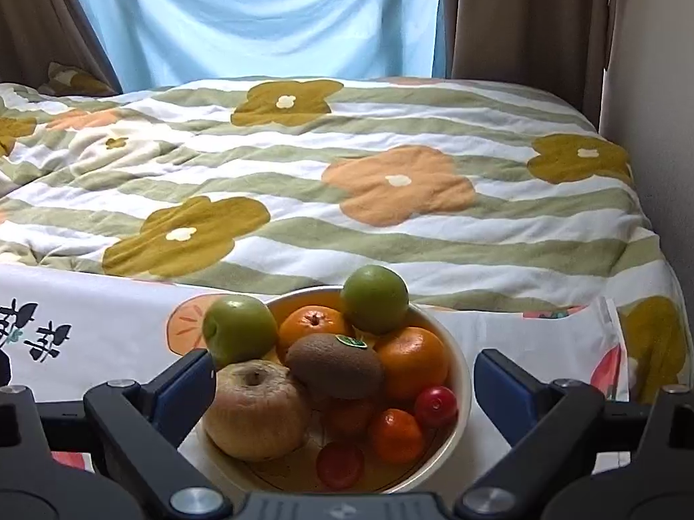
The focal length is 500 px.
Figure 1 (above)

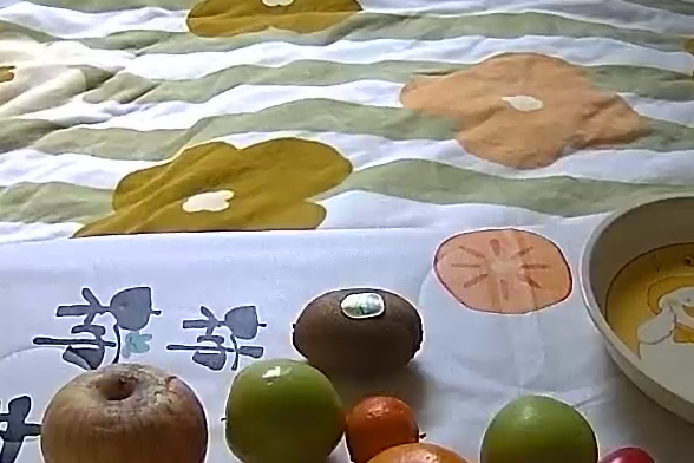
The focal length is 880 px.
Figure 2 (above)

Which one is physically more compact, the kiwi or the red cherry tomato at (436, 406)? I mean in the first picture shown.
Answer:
The red cherry tomato
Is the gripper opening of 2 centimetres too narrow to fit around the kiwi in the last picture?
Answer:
Yes
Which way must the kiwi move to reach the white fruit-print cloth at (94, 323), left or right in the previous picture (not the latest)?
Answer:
Left
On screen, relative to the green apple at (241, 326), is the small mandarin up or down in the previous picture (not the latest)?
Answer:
Down
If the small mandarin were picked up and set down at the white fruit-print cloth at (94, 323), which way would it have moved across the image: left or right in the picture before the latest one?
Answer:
Left
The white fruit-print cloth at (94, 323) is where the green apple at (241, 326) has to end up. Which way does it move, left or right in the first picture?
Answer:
Left
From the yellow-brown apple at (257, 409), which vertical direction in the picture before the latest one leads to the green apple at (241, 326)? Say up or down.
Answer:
Up
